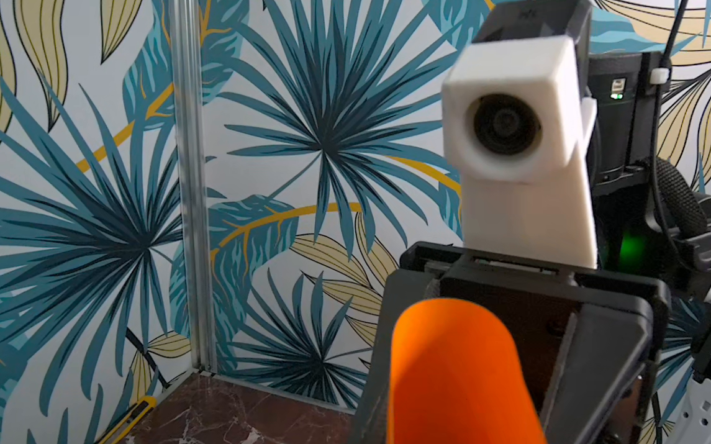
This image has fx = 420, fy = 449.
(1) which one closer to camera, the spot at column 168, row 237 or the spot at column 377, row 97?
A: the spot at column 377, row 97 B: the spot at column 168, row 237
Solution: A
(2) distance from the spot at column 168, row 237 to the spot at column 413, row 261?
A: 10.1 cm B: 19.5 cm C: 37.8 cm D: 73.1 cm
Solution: D
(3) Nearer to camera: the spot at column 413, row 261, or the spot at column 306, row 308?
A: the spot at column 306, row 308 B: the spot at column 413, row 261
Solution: B
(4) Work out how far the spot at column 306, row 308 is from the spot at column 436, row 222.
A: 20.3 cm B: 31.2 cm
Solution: B
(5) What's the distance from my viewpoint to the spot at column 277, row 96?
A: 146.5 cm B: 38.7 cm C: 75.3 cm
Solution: C
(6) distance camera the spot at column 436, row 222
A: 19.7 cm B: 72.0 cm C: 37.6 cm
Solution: B
